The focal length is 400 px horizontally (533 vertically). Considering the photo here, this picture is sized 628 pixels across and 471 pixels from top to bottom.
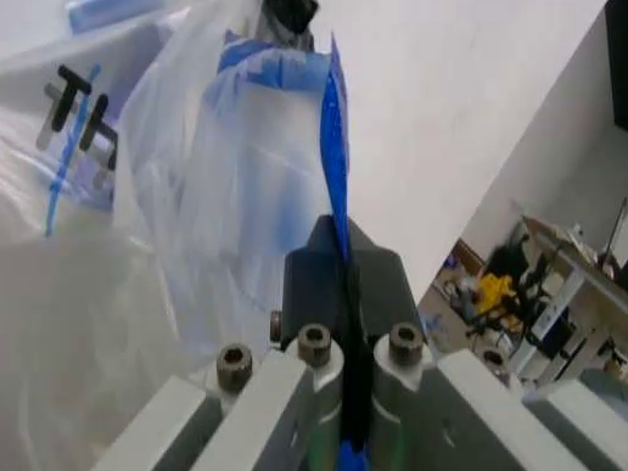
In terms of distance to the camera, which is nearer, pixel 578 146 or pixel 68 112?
pixel 68 112

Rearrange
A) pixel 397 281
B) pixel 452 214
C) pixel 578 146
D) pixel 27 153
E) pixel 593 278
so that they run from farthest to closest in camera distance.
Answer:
pixel 578 146 > pixel 593 278 > pixel 452 214 > pixel 27 153 > pixel 397 281

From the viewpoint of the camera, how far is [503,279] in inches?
155.93

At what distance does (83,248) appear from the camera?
0.767 feet

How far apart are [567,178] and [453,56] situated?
477.0 cm

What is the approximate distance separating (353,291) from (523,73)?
1.844 ft

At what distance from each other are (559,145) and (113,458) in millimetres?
4735

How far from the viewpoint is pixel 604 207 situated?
4305 millimetres

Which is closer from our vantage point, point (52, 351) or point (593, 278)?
point (52, 351)

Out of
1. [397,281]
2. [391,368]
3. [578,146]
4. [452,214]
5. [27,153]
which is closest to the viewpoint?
[391,368]

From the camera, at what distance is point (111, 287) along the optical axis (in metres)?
0.249

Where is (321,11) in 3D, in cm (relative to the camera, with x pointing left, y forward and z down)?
(-0.6, 32.3, -13.8)

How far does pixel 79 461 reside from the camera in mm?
278

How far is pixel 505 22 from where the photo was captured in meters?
0.478

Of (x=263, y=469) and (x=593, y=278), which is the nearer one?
(x=263, y=469)

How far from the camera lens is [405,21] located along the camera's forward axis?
0.383 metres

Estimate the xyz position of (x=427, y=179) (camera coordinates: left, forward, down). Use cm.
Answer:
(-15.2, 53.2, -5.6)

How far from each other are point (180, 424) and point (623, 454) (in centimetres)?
7.2

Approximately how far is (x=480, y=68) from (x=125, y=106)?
16.56 inches

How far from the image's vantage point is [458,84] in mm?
477

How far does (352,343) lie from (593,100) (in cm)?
507.8

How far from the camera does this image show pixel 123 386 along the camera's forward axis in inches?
10.58

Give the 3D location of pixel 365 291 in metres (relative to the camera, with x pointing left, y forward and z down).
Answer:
(-0.013, 0.102, 0.011)
